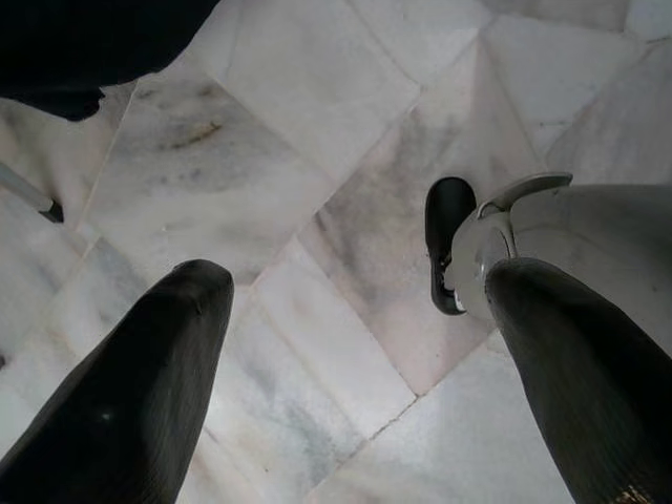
Order point <141, 313> and point <119, 111> by distance to the camera: which is closest?
(1) point <119, 111> (2) point <141, 313>
2
between point <279, 59> and point <28, 208> which is further from camera
(1) point <279, 59> (2) point <28, 208>
2
So how far away from us is point <403, 485> in this picture?
(1) 3.264 meters (2) 7.177 meters (3) 1.484 meters (4) 0.675 meters
4
